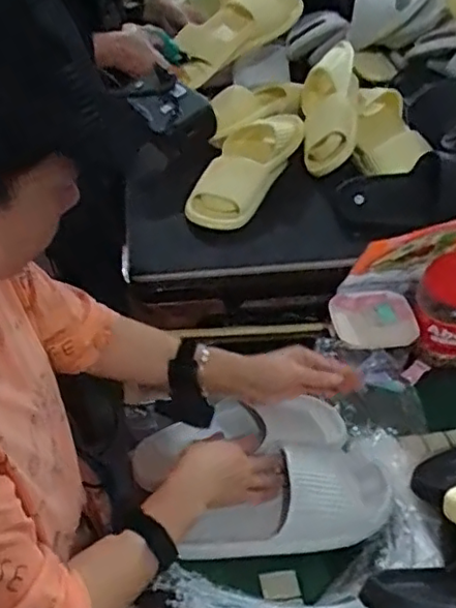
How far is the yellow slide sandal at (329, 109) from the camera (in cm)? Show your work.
Edges: (330, 49), (329, 173)
Actual size ≈ 21.1 cm
Size in pixels = √((330 - 329)² + (173 - 49)²) = 124 px
Focal length ≈ 650 px
Distance = focal length · actual size / size in pixels = 650 · 21.1 / 124 = 110.6 cm
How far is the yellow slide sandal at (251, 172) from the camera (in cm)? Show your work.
Edges: (283, 114), (205, 228)
Actual size ≈ 22.7 cm
Size in pixels = √((283 - 205)² + (228 - 114)²) = 138 px
Distance = focal length · actual size / size in pixels = 650 · 22.7 / 138 = 106.9 cm
